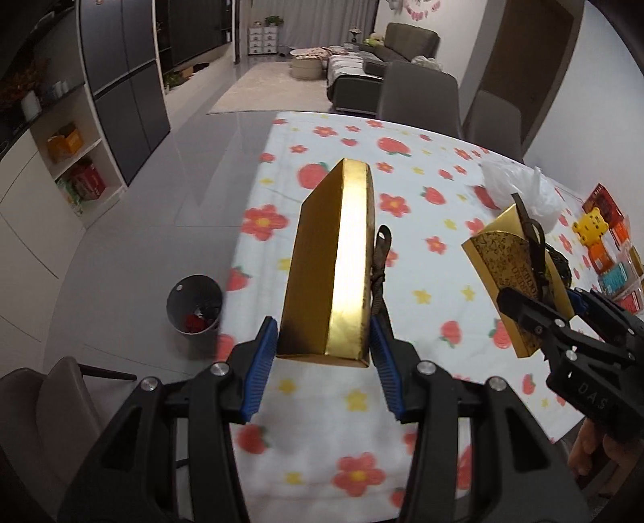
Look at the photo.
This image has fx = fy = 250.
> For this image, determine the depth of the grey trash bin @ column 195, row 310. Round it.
93 centimetres.
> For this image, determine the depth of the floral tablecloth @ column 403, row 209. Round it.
39 centimetres.
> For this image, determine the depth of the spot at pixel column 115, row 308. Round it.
91 centimetres.
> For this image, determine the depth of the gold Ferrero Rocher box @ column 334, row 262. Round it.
10 centimetres.
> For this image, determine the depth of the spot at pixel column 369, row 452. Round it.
20 centimetres.
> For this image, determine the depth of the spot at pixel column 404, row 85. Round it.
79 centimetres.
